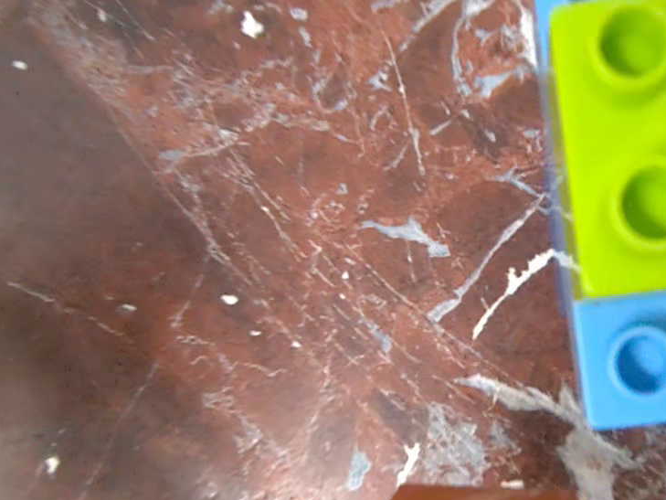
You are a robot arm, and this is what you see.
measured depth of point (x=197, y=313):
164 mm
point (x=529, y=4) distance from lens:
144 mm
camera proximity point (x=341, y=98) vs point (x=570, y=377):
point (x=570, y=377)
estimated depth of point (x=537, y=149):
140 mm
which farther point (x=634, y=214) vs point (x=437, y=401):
point (x=437, y=401)
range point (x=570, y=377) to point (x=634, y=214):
82 mm
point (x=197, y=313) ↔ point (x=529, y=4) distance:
108 mm
